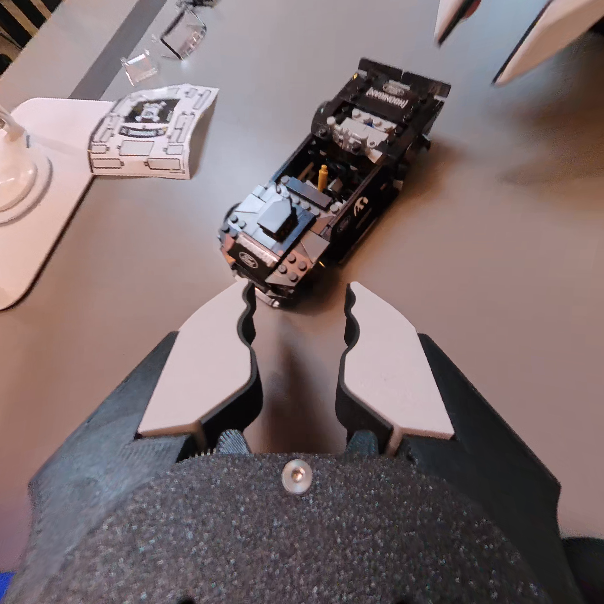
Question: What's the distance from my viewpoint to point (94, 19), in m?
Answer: approx. 0.322 metres

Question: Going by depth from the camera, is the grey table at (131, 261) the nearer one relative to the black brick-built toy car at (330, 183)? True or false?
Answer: false

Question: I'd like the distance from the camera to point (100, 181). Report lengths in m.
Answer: approx. 0.237 metres

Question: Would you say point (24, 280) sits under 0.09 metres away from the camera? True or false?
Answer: false

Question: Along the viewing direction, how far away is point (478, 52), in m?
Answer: approx. 0.191 metres

